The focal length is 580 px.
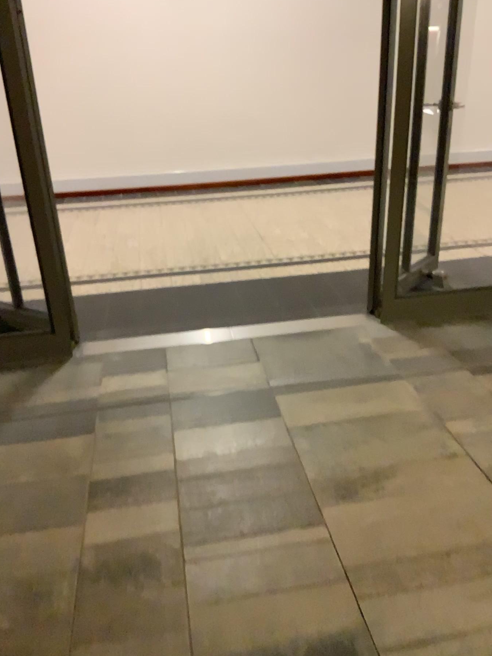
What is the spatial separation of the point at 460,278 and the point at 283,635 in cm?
287

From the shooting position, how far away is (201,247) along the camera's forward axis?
14.9 feet

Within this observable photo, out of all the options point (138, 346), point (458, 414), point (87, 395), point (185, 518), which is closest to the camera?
point (185, 518)

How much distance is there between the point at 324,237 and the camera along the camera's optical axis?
15.4ft

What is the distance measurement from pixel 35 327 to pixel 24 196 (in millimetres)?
767

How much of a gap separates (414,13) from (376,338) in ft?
5.00

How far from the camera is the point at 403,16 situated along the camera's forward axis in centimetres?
258

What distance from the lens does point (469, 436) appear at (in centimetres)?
224

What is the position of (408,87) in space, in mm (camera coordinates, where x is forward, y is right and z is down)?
(2772, 778, -1149)

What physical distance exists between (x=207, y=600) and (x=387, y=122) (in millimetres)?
2284

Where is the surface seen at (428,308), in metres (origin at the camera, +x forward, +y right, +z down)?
(3.20, 1.00, -0.11)

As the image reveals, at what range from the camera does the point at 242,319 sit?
3.34 metres

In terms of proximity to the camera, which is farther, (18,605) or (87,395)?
(87,395)

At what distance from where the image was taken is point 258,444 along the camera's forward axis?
2.26 m

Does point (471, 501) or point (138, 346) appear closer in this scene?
point (471, 501)

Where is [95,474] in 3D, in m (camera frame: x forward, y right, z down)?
(2.13, -0.55, 0.53)

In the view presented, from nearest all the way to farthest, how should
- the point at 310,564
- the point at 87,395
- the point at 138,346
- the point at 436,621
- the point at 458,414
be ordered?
1. the point at 436,621
2. the point at 310,564
3. the point at 458,414
4. the point at 87,395
5. the point at 138,346

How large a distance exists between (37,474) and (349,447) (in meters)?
1.16

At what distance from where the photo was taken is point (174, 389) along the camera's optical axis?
2.66 meters

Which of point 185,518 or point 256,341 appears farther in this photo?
point 256,341

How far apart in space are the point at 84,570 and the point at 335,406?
120 centimetres

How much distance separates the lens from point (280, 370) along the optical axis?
9.13 ft

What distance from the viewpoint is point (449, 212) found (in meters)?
4.69
